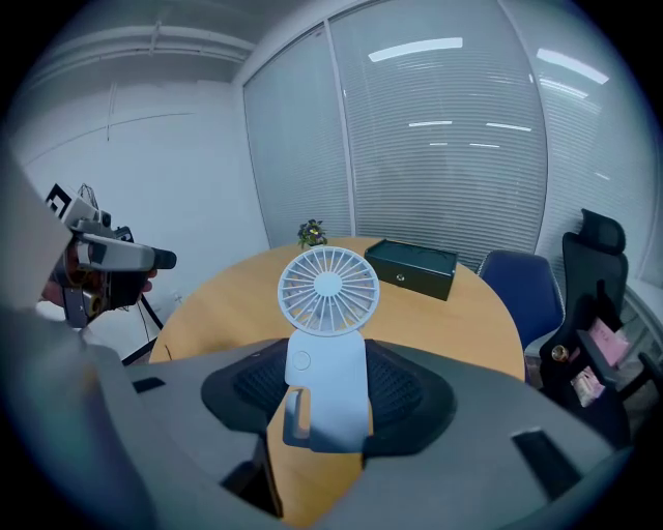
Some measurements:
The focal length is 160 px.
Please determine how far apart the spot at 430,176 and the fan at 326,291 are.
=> 0.896 meters
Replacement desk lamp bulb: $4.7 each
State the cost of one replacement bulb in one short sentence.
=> One replacement bulb costs $4.7.
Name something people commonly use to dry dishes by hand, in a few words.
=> A tea towel
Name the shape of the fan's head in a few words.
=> Round, like a disc
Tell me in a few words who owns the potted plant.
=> Can't tell from the photo
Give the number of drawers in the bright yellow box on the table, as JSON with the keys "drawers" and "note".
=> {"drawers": null, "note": "The box on the table is not bright yellow; it is dark green or black."}
